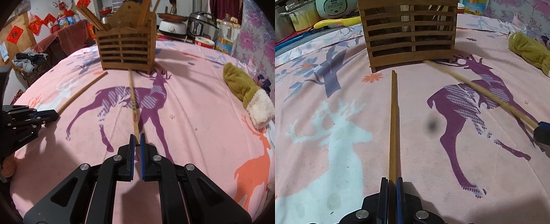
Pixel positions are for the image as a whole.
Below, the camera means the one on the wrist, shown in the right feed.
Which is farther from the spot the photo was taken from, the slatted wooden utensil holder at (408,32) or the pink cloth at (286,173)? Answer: The slatted wooden utensil holder.
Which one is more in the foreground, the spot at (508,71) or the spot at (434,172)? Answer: The spot at (434,172).
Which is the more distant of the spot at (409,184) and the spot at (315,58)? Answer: The spot at (315,58).
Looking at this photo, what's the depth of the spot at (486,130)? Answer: 16.3 centimetres.
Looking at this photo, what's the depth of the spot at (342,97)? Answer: 19.6 centimetres.
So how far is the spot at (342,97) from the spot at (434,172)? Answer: 14.6 centimetres.
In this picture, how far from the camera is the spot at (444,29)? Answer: 23.6 centimetres.
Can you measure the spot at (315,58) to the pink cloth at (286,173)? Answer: 27.9 centimetres.
